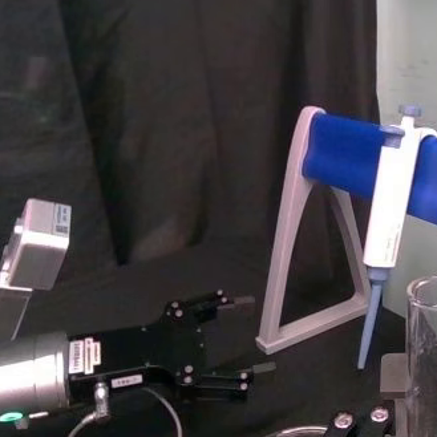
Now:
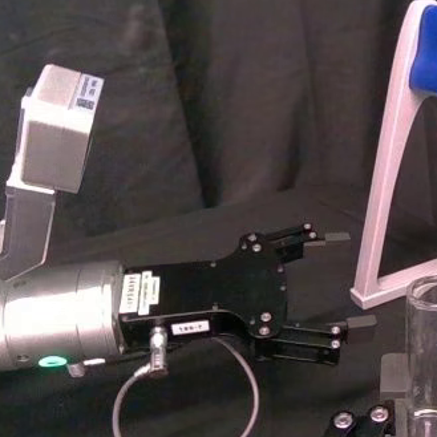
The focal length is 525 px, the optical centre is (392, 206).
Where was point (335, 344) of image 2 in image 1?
[243, 387]
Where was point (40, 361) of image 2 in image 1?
[0, 418]
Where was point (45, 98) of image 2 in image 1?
[35, 228]
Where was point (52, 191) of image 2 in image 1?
[30, 290]
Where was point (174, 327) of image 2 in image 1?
[113, 381]
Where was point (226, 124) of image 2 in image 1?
[138, 188]
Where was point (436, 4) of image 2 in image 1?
[323, 112]
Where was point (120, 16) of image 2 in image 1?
[40, 97]
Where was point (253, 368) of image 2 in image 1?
[177, 410]
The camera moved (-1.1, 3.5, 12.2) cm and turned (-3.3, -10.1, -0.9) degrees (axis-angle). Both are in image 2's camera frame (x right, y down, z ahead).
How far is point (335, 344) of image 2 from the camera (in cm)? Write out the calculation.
In image 1: (243, 387)
Lens distortion: small
Corrected for the turn = (243, 387) rotated by (3.3, 10.1, 0.9) degrees = (338, 347)
Disparity in x = 338 - 335 = 3 px, too small to triangulate
Depth ~ 32.1 cm
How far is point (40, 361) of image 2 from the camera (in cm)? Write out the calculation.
In image 1: (0, 418)
Lens distortion: too large to triangulate
Depth ~ 28.6 cm
